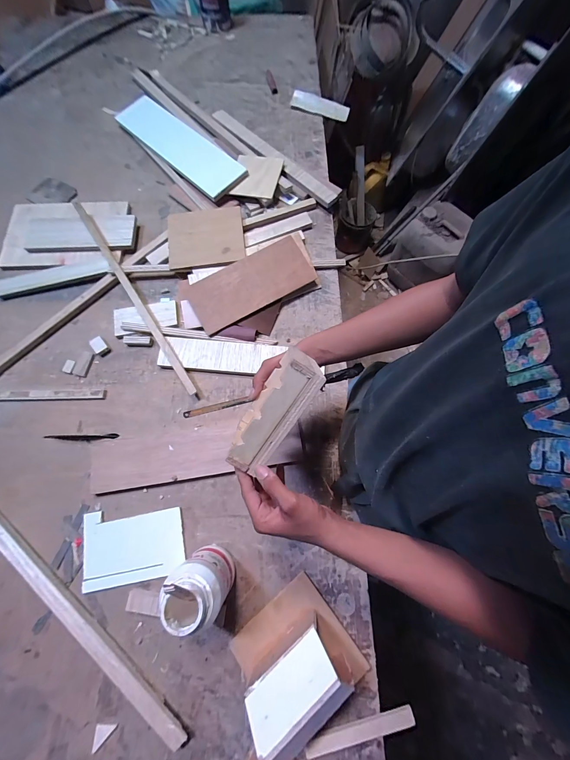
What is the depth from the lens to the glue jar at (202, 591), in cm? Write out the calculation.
Edge pixels: (216, 545), (172, 636)
Real size across the line of sight ≈ 17.2 cm
Size in pixels = sqrt((216 - 172)^2 + (636 - 545)^2) = 101 px
Focal length ≈ 280 px
Depth = focal length * real size / size in pixels = 280 * 17.2 / 101 = 47.7 cm
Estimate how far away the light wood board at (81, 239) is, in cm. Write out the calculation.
Edge pixels: (23, 236), (136, 233)
Real size across the line of sight ≈ 31.5 cm
Size in pixels = sqrt((136 - 23)^2 + (236 - 233)^2) = 113 px
Depth = focal length * real size / size in pixels = 280 * 31.5 / 113 = 78.1 cm
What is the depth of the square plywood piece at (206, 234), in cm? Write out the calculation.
Edge pixels: (167, 238), (244, 238)
Real size across the line of sight ≈ 20.5 cm
Size in pixels = 244 - 167 = 77 px
Depth = focal length * real size / size in pixels = 280 * 20.5 / 77 = 74.5 cm
